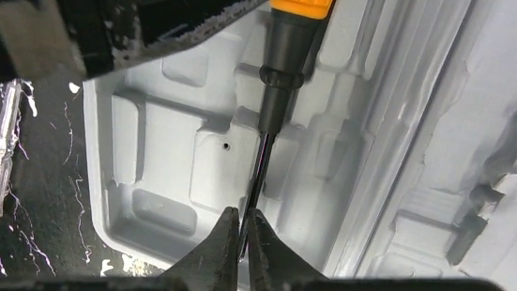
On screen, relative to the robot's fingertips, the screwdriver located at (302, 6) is higher.
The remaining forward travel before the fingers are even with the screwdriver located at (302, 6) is 2.9 cm.
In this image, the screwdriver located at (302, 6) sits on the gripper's right.
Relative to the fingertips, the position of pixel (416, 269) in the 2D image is lower.
